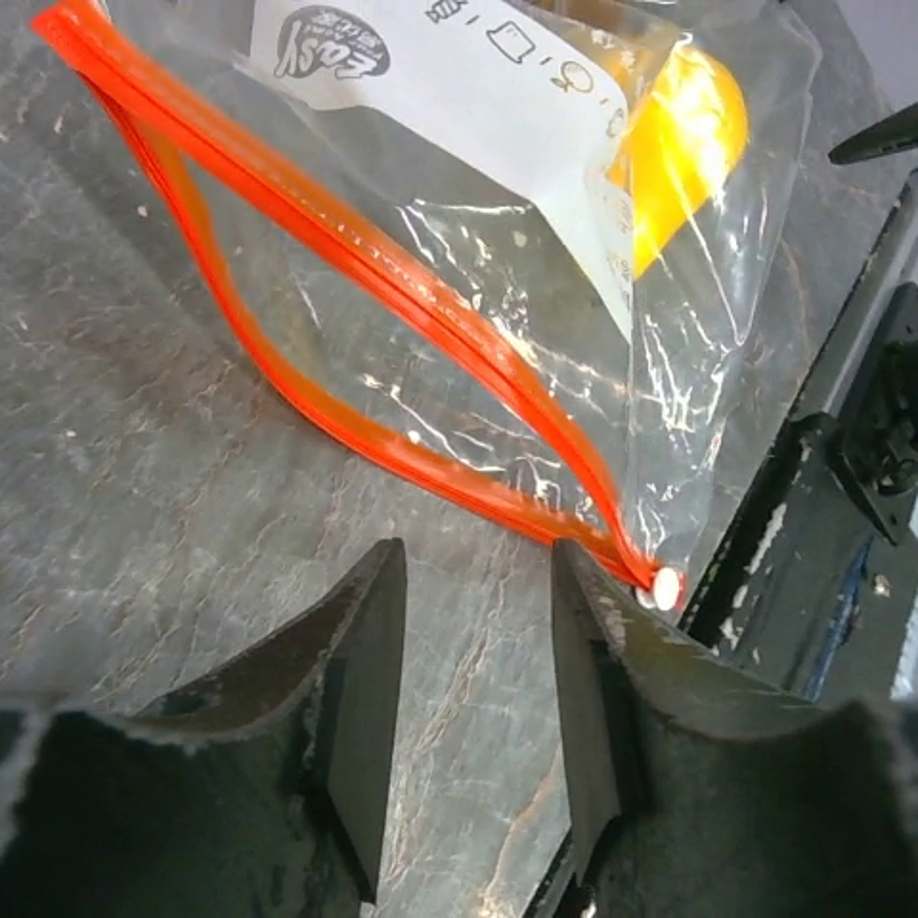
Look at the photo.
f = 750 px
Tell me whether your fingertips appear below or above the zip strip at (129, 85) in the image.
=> below
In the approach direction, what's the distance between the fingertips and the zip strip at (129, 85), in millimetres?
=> 51 mm
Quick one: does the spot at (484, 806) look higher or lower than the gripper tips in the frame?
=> lower
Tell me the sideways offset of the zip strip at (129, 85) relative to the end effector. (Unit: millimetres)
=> left: 59 mm
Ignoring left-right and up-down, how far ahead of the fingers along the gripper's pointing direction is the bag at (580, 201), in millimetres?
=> 74 mm
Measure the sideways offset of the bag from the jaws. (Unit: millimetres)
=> right: 24 mm
